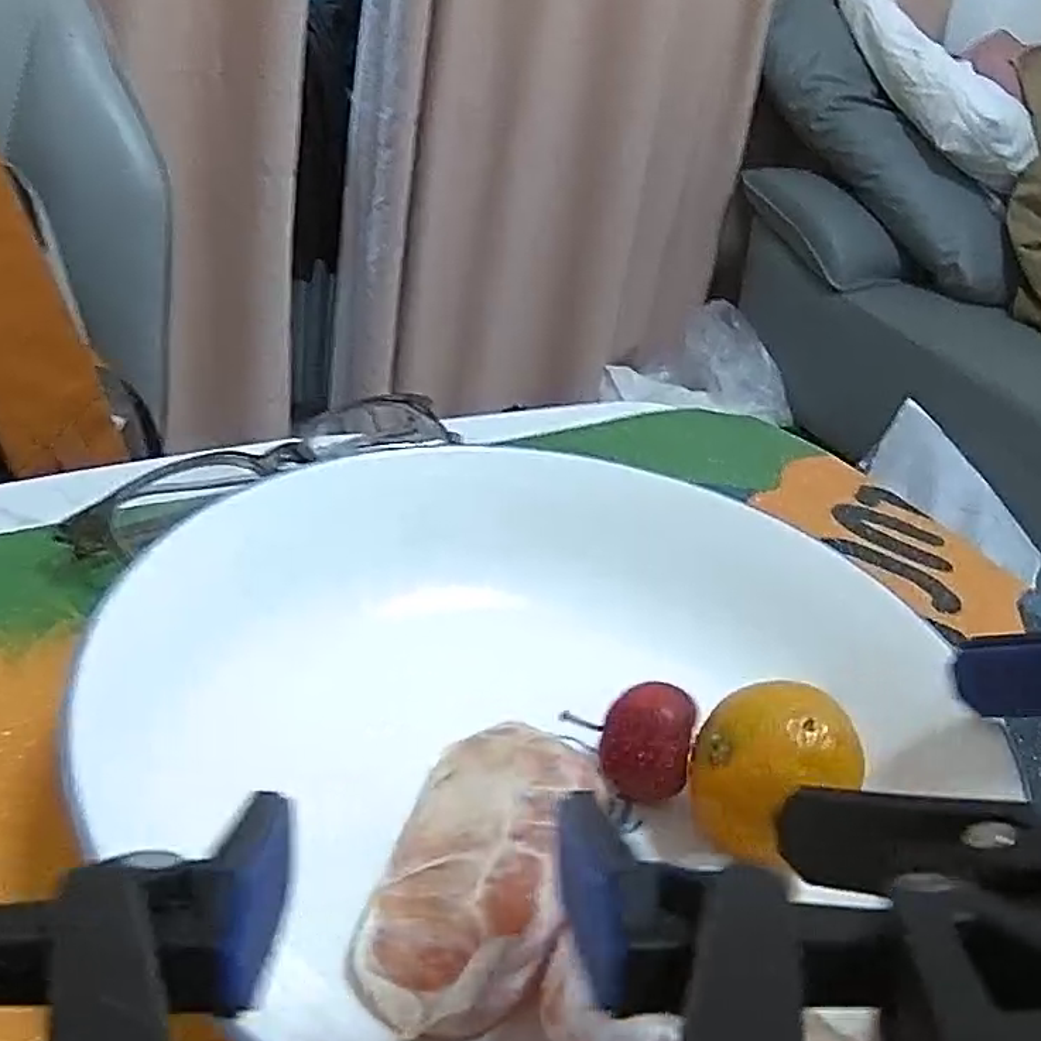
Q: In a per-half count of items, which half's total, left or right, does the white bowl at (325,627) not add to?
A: Right.
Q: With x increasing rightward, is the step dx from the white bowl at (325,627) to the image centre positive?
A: Yes.
